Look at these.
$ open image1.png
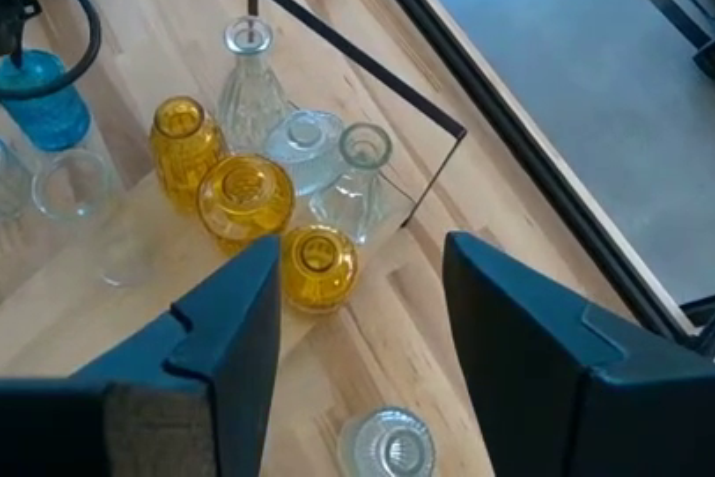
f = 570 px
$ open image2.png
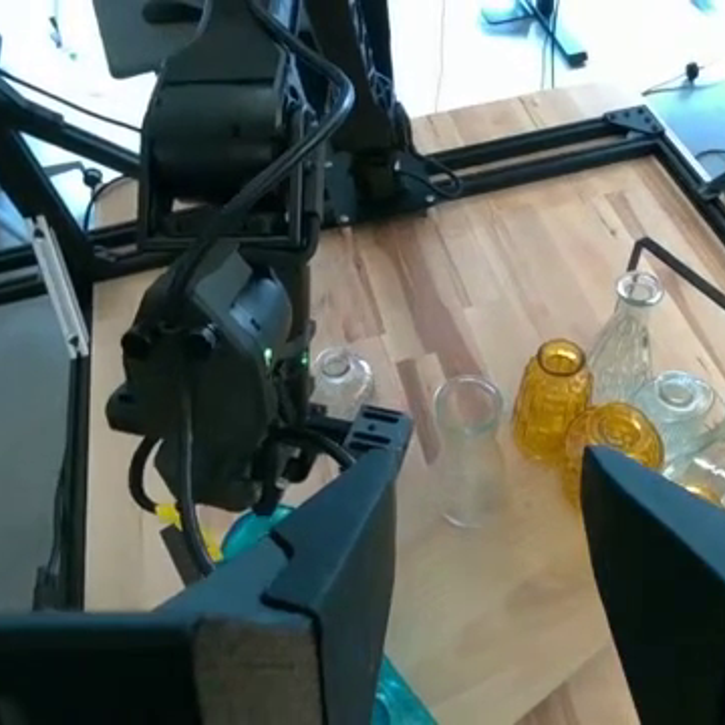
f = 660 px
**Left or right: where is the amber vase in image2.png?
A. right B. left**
A

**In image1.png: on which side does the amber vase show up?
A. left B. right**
A

